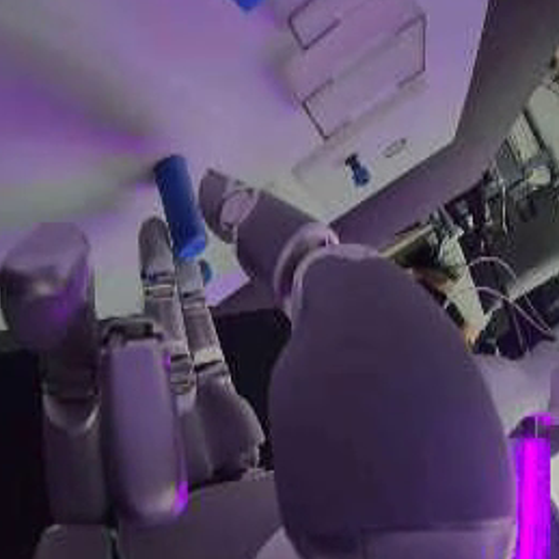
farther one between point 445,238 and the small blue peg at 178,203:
point 445,238
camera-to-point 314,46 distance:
4.2 in
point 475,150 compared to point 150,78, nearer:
point 150,78
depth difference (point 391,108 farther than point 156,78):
3.4 in
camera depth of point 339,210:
13.5 in
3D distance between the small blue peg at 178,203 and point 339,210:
10.0 in
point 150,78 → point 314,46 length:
2.6 in
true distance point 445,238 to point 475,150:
52.0 in
